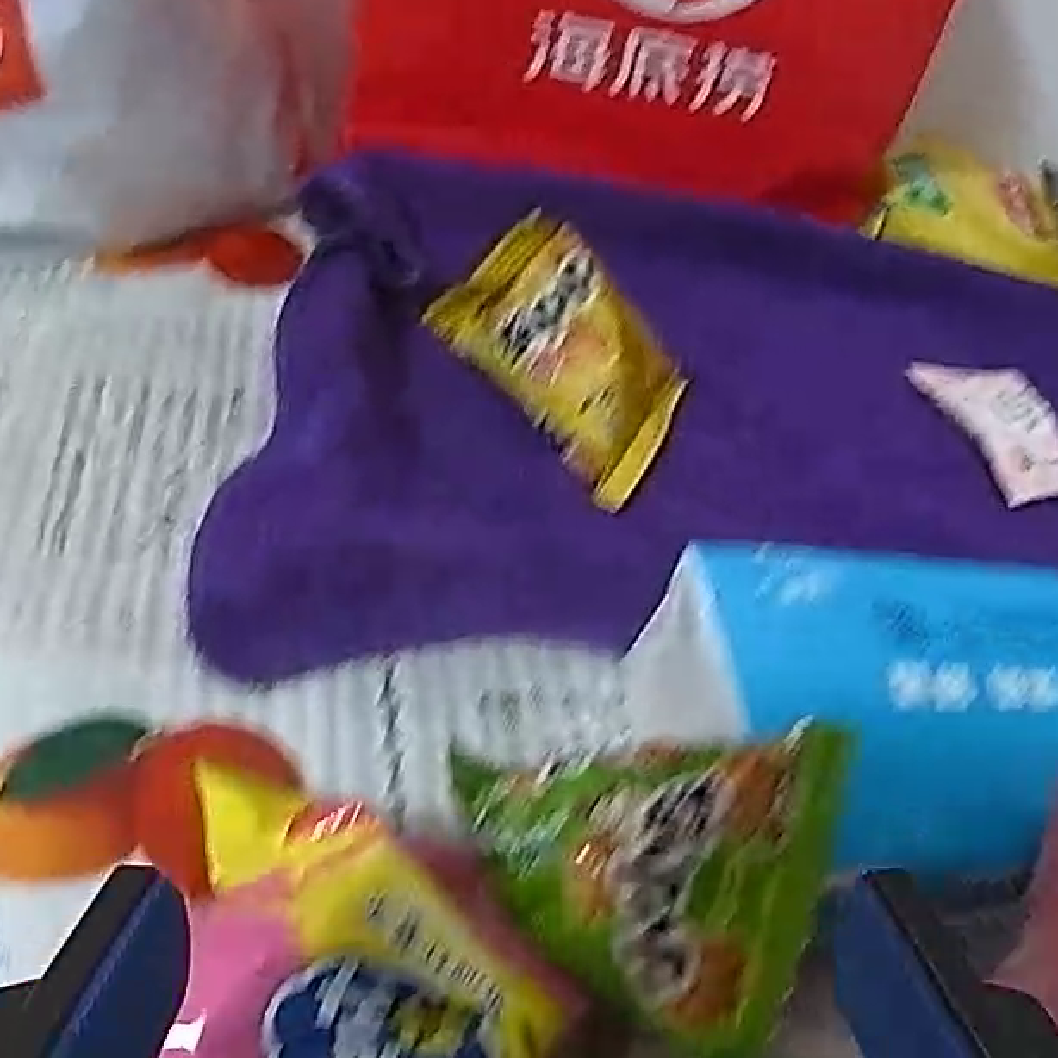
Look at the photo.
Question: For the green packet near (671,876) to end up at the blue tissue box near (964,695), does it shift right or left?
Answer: Right

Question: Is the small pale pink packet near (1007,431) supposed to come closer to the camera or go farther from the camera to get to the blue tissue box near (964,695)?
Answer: Closer

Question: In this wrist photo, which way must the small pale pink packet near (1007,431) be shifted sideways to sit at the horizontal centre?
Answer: Left

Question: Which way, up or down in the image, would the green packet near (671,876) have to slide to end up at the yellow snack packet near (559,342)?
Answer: Up

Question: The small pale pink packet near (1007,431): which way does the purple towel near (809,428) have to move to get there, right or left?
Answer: Right

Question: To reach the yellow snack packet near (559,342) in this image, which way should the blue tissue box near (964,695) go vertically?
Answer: Up

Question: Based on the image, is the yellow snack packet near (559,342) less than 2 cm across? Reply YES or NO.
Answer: NO

